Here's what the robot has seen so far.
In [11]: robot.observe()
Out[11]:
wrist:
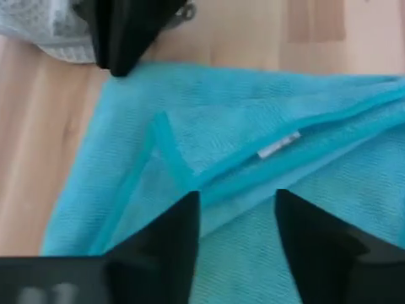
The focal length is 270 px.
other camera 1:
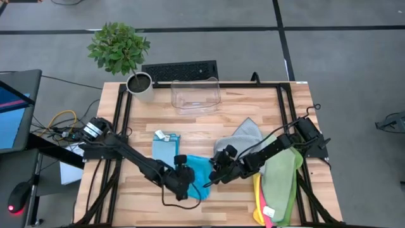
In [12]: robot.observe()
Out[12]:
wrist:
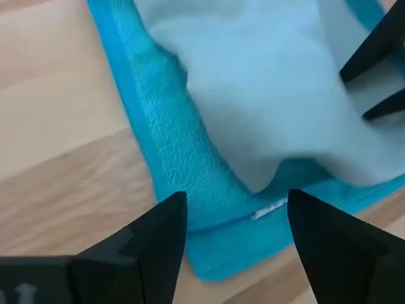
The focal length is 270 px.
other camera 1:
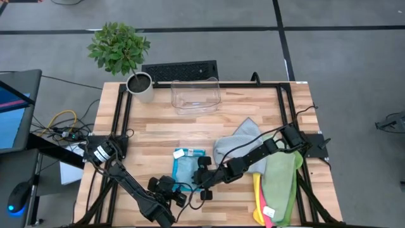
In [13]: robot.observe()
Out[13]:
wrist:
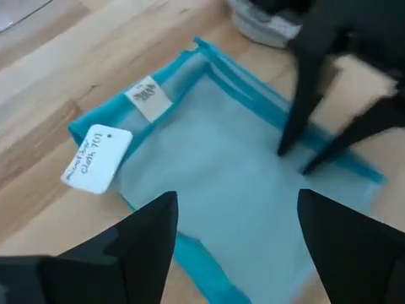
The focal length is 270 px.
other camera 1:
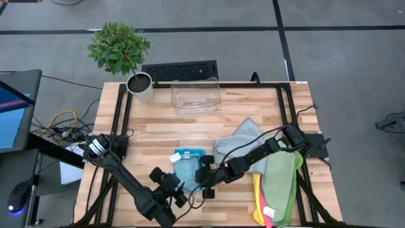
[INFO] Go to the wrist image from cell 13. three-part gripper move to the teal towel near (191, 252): left: 2 cm, down: 8 cm, forward: 6 cm
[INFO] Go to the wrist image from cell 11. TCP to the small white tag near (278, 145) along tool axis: 4 cm
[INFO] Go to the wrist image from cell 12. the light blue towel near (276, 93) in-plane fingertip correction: right: 2 cm, up: 4 cm
